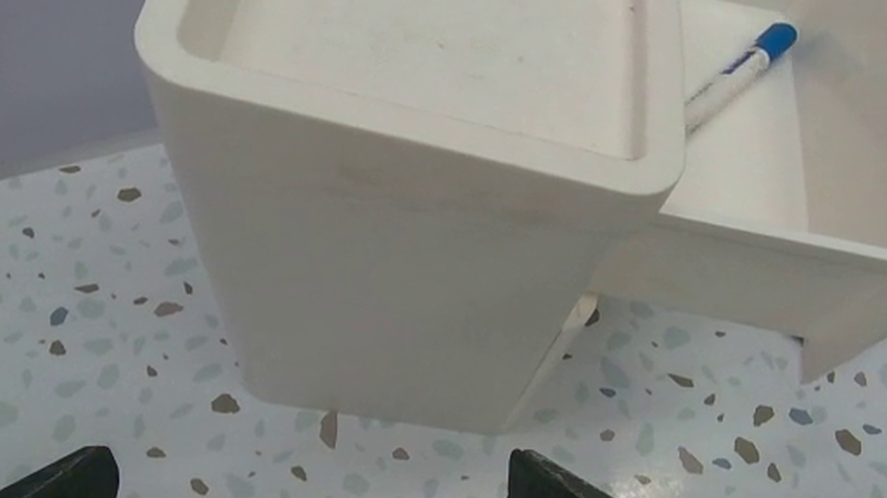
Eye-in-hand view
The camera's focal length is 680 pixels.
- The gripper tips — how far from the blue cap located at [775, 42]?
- 40.6 cm
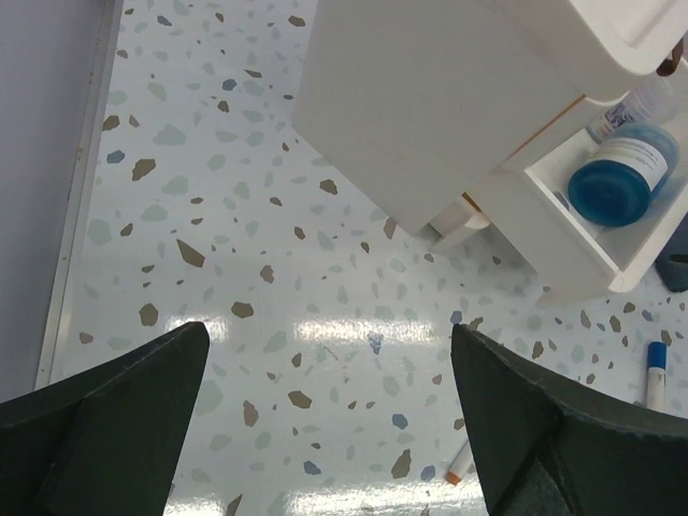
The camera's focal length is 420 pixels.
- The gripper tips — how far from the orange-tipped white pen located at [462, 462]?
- 29.8 cm
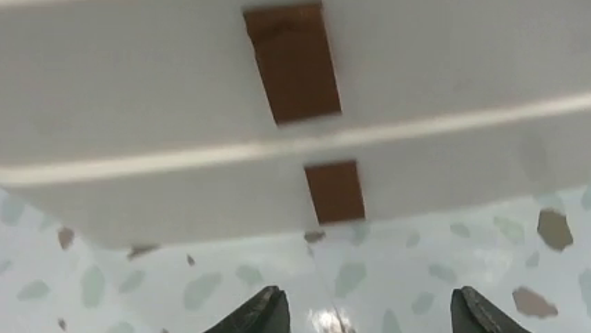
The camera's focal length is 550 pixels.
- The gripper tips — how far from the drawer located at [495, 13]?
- 8.8 cm
